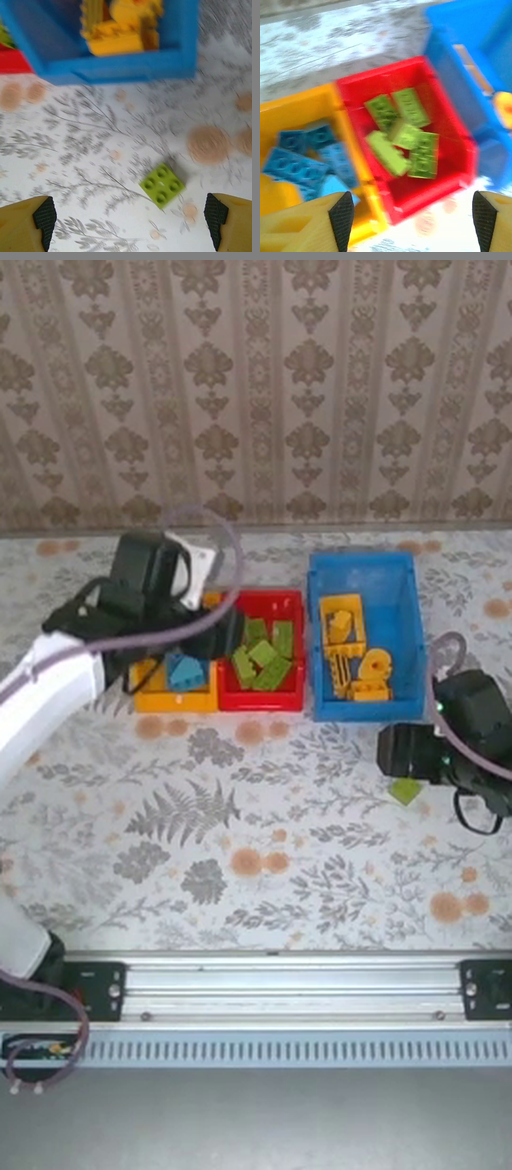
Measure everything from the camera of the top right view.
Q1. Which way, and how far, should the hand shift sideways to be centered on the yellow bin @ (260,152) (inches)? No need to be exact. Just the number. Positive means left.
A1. 7

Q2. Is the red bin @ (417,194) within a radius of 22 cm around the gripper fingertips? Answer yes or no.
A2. Yes

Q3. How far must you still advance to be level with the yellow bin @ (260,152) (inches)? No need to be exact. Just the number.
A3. 5

